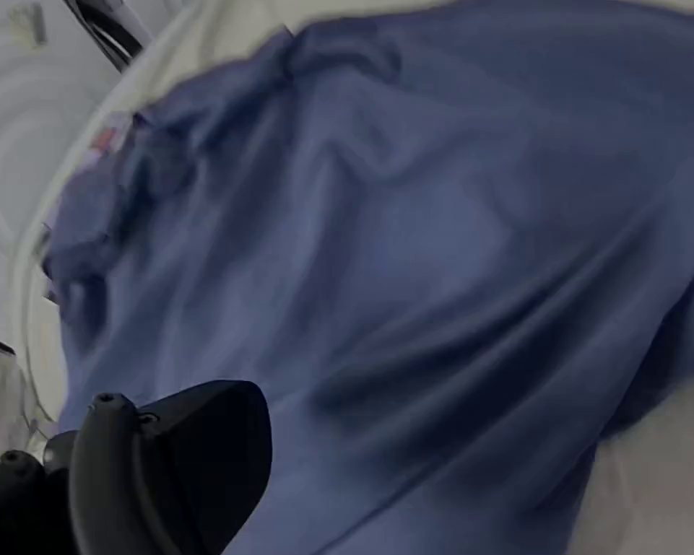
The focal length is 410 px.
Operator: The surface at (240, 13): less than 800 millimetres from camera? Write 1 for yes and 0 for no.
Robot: 1
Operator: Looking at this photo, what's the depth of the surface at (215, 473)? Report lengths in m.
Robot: Maybe 0.077 metres.
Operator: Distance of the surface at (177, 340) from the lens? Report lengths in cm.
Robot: Approximately 19.2 centimetres.
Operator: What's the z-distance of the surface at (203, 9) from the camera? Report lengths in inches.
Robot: I'd estimate 19.1 inches.
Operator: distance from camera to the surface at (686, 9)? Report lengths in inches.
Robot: Maybe 4.4 inches.
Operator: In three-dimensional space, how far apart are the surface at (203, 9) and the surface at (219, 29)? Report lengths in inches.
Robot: 6.1 inches
